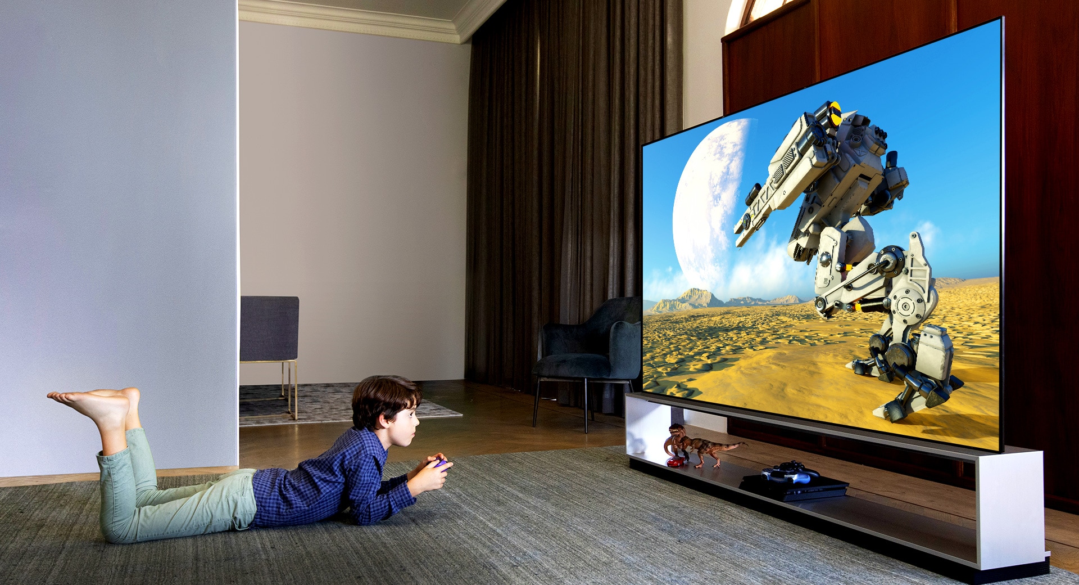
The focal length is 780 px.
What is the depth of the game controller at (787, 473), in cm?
242.4
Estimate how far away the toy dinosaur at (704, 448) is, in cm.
285.7
